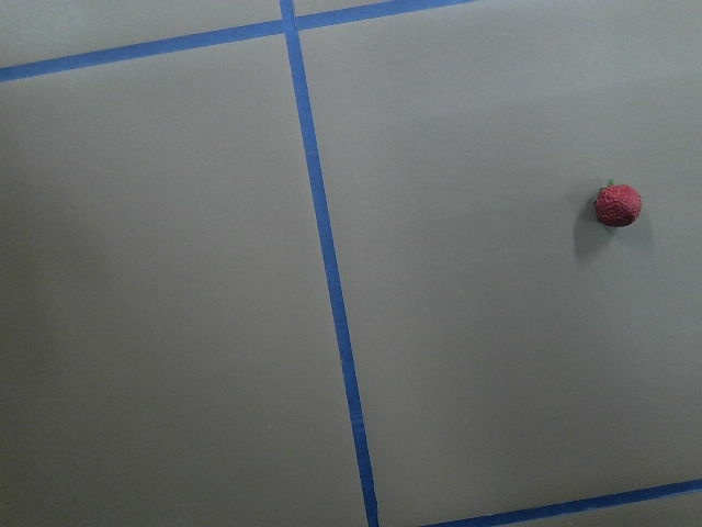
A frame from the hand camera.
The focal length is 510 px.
distance from camera to the point at [584, 363]?
I'd say 388 mm.
What is the depth value of the point at [470, 417]?
Close to 390 mm.
The point at [363, 111] is how far from the camera?
372 mm or so.
Find the distance between the point at [418, 123] and the camera.
It's roughly 373 mm from the lens.
